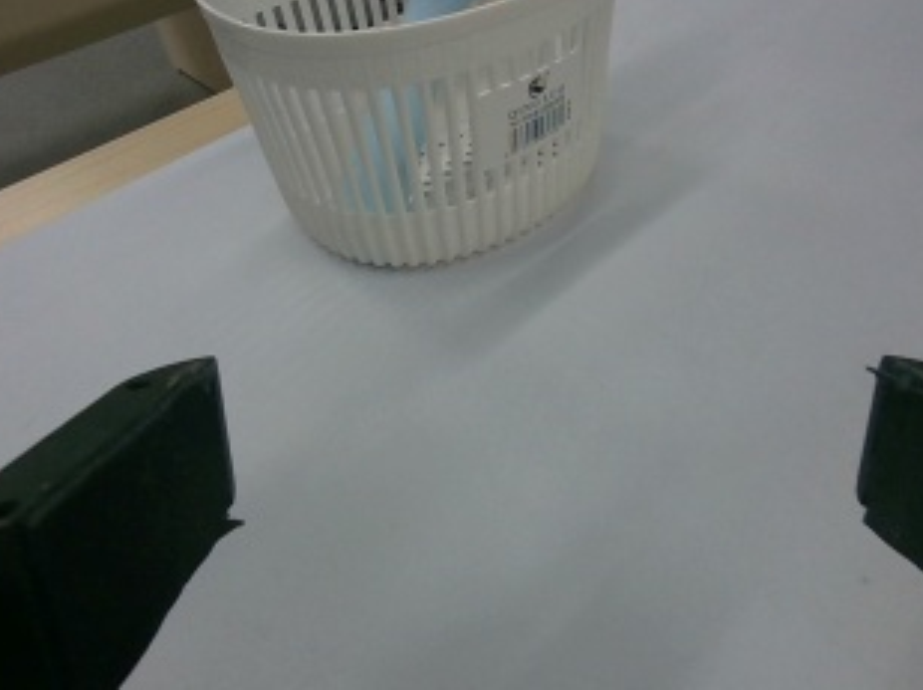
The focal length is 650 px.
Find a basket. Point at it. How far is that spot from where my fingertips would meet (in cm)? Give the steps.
Where the fingertips would meet: pixel (548, 375), depth ≈ 11.4 cm
Basket: pixel (428, 138), depth ≈ 22.1 cm
Ahead = object depth − fingertip depth = 22.1 − 11.4 = 10.7 cm
Right of the fingertips ≈ -3.2 cm
Down from the fingertips ≈ -7.4 cm
Total distance = √(ahead² + right² + down²) = √(10.7² + (-3.2)² + (-7.4)²) = 13.4 cm
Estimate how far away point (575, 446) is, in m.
0.212
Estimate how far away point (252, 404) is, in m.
0.234
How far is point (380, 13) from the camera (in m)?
0.295
